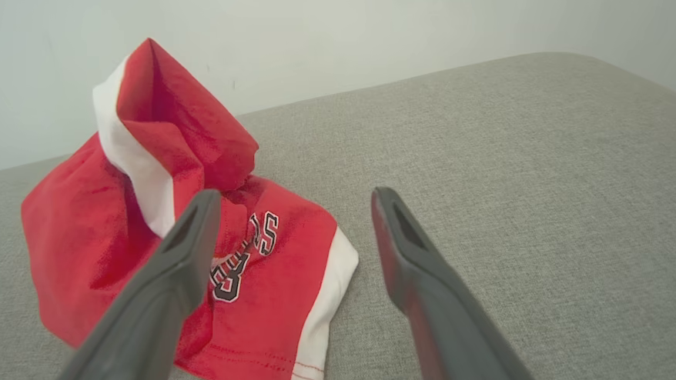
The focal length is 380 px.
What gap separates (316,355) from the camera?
0.603 feet

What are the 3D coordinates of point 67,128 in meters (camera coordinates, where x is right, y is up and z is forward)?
(-0.481, 0.111, 0.628)

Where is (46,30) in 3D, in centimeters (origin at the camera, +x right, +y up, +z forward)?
(-45.5, 25.1, 54.3)

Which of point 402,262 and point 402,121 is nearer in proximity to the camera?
point 402,262

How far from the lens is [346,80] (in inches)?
24.68

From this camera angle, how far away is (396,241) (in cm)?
8.9

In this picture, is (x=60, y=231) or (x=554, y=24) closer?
(x=60, y=231)

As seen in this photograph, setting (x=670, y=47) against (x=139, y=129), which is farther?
(x=670, y=47)

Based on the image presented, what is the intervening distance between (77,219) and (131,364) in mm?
152

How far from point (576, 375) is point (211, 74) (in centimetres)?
60.0

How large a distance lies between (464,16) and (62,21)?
62.0 centimetres

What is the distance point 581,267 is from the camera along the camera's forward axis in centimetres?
20.5

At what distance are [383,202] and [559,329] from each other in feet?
0.453

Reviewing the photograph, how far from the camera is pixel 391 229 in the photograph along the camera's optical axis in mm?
93

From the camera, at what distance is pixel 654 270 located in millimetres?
198

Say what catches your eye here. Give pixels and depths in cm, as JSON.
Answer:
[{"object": "garment", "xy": [85, 245], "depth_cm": 17.6}]

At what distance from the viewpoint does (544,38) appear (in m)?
0.609

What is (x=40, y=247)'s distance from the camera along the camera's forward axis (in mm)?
177
